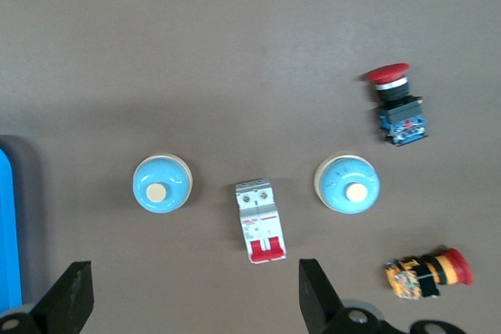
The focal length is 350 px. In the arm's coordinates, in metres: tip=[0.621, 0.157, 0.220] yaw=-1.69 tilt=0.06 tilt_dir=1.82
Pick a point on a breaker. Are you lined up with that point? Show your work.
Breaker: pixel (260, 221)
Going straight down, the gripper lands at: (218, 163)
Error right in the picture ≈ 0.041 m
Error up in the picture ≈ -0.042 m
Picture right, in the arm's axes = (cos(yaw), sin(yaw)) = (cos(-1.69), sin(-1.69)) = (-0.119, -0.993)
Picture up, in the arm's axes = (-sin(yaw), cos(yaw)) = (0.993, -0.119)
Move = error right * picture right + error up * picture up = 0.041 * (-0.119, -0.993) + (-0.042) * (0.993, -0.119) = (-0.047, -0.036) m
New position = tip + move = (0.621, 0.157) + (-0.047, -0.036) = (0.574, 0.121) m
Distance to move = sqrt((-0.047)^2 + (-0.036)^2) = 0.059 m
Lined up (within 0.02 m)? 0.059 >= 0.02, so no
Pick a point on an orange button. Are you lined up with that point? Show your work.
Orange button: pixel (427, 273)
Going straight down, the gripper lands at: (218, 163)
Error right in the picture ≈ 0.222 m
Error up in the picture ≈ -0.116 m
Picture right, in the arm's axes = (cos(yaw), sin(yaw)) = (cos(-1.69), sin(-1.69)) = (-0.119, -0.993)
Picture up, in the arm's axes = (-sin(yaw), cos(yaw)) = (0.993, -0.119)
Move = error right * picture right + error up * picture up = 0.222 * (-0.119, -0.993) + (-0.116) * (0.993, -0.119) = (-0.142, -0.207) m
New position = tip + move = (0.621, 0.157) + (-0.142, -0.207) = (0.479, -0.050) m
Distance to move = sqrt((-0.142)^2 + (-0.207)^2) = 0.251 m
Lined up (within 0.02 m)? 0.251 >= 0.02, so no
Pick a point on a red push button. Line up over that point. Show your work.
Red push button: pixel (397, 104)
Going straight down, the gripper lands at: (218, 163)
Error right in the picture ≈ 0.182 m
Error up in the picture ≈ 0.063 m
Picture right, in the arm's axes = (cos(yaw), sin(yaw)) = (cos(-1.69), sin(-1.69)) = (-0.119, -0.993)
Picture up, in the arm's axes = (-sin(yaw), cos(yaw)) = (0.993, -0.119)
Move = error right * picture right + error up * picture up = 0.182 * (-0.119, -0.993) + 0.063 * (0.993, -0.119) = (0.041, -0.188) m
New position = tip + move = (0.621, 0.157) + (0.041, -0.188) = (0.662, -0.031) m
Distance to move = sqrt(0.041^2 + (-0.188)^2) = 0.192 m
Lined up before moving (within 0.02 m)? 0.192 >= 0.02, so no
